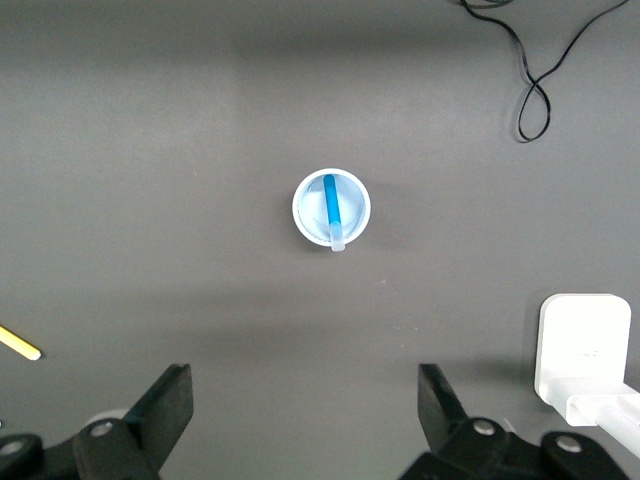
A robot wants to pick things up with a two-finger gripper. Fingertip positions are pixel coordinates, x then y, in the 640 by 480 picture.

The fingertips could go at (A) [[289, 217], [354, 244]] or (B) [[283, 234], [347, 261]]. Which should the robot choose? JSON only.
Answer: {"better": "A", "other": "slips"}

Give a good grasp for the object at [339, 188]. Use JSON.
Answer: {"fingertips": [[299, 178], [372, 194]]}

